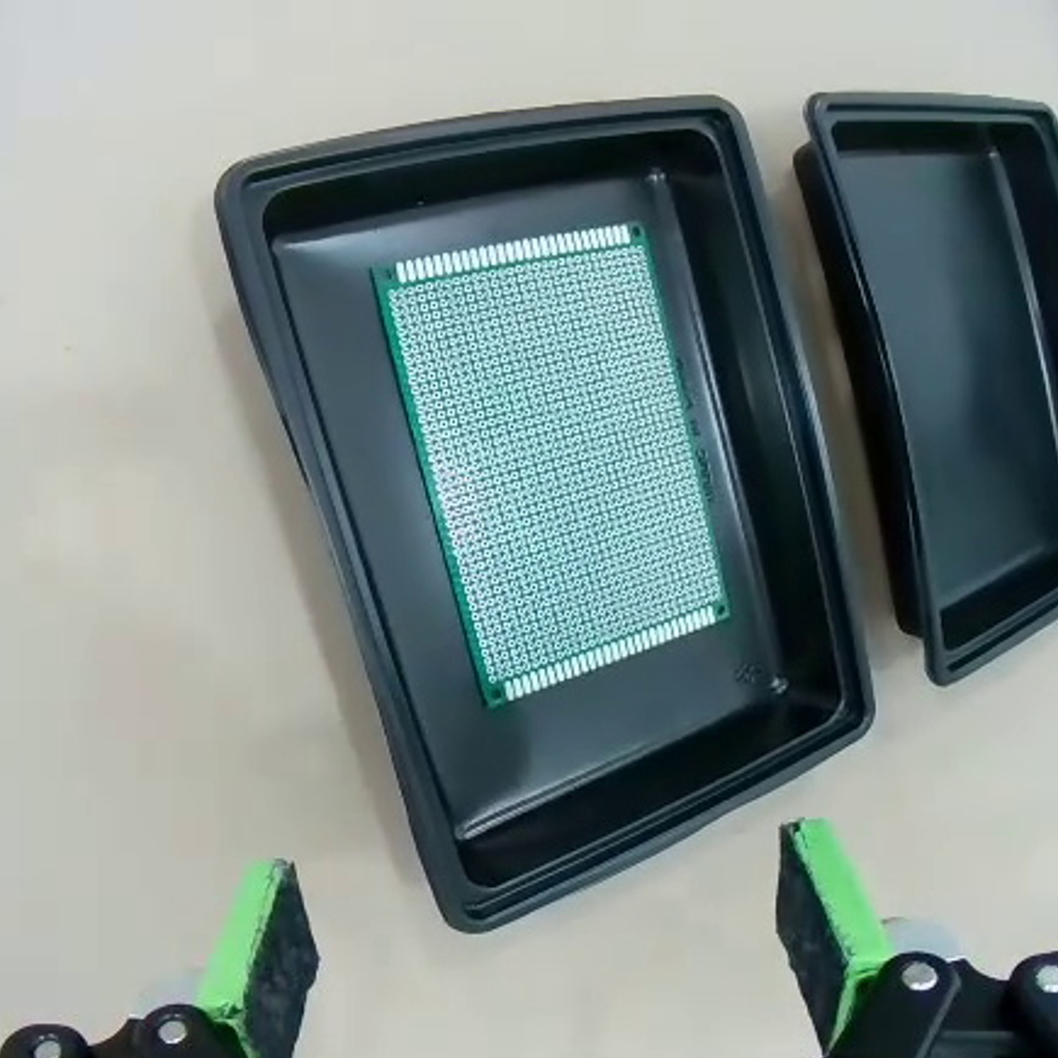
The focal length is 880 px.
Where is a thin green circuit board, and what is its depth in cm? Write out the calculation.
Location: (546, 402)
Endpoints: (507, 245), (611, 663)
Apparent size = √((611 - 507)² + (663 - 245)²) = 431 px
Actual size ≈ 11.6 cm
Depth = focal length · actual size / apparent size = 880 · 11.6 / 431 = 23.7 cm
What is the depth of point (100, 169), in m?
0.17
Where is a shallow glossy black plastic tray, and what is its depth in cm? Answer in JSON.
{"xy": [949, 232], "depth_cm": 27.9}
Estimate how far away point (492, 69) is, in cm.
20.9
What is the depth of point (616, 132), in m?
0.20
